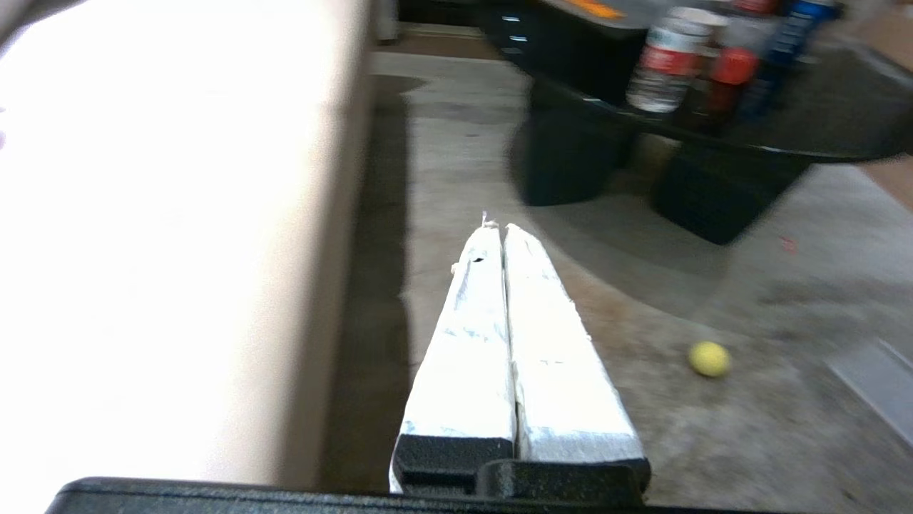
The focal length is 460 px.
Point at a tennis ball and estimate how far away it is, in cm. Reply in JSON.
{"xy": [710, 358], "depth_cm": 89.0}
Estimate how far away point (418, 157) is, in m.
1.332
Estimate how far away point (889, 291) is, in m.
1.146
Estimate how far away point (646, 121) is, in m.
0.703
